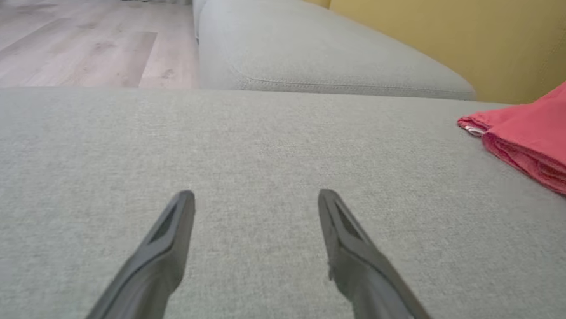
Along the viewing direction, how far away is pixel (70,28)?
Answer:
About 1.930m from the camera.
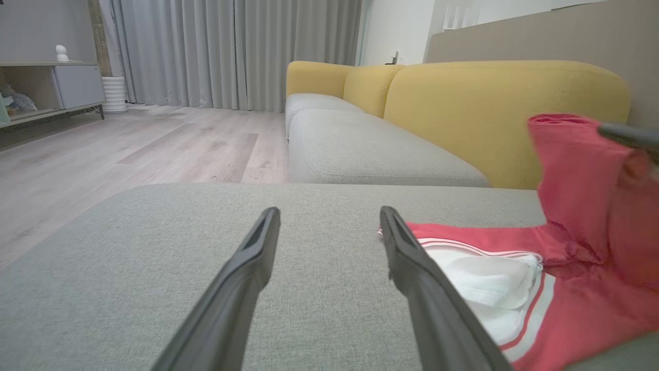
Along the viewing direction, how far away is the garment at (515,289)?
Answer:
About 0.229m from the camera.
